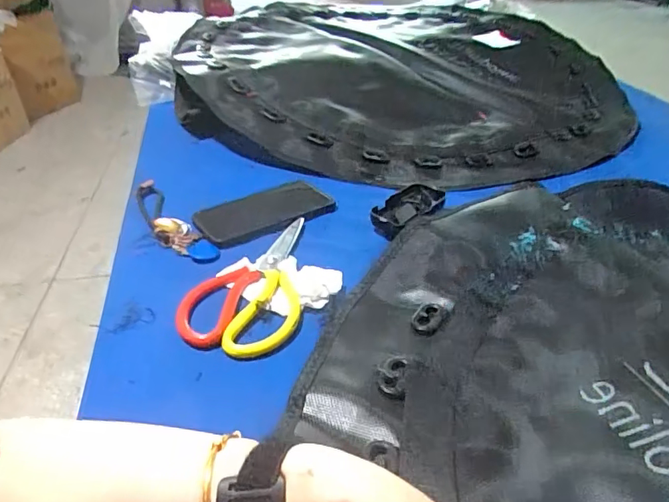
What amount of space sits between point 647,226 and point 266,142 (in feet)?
1.707

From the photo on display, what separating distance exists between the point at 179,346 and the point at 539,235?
0.382 metres

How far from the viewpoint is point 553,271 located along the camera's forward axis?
1.664 feet

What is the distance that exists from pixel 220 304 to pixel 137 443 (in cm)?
21.2

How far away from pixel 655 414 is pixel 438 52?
0.989 meters

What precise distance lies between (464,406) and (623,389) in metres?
0.120

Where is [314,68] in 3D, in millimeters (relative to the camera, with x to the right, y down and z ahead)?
(-35, -320, 879)

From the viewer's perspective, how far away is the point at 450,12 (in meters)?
1.377

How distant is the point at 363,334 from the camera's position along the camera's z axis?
0.461 metres

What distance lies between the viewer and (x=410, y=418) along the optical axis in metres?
0.383

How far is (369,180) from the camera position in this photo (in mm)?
713

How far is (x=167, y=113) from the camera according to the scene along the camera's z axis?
96.8 centimetres

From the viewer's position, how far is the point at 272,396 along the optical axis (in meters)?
0.410

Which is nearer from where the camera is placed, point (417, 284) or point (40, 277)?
point (417, 284)

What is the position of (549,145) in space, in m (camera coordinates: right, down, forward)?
(0.338, -0.167, 0.792)

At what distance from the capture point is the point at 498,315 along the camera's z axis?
464 millimetres

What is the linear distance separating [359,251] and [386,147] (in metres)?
0.279

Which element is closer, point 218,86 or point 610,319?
point 610,319

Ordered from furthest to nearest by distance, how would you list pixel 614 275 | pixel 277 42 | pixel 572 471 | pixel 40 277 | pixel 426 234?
pixel 40 277, pixel 277 42, pixel 426 234, pixel 614 275, pixel 572 471

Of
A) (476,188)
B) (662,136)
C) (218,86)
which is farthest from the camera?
(662,136)

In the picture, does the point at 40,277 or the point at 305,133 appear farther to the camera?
the point at 40,277

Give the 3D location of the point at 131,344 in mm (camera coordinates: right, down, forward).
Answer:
(-178, 81, 449)

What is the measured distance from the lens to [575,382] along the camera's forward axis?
39.8 cm
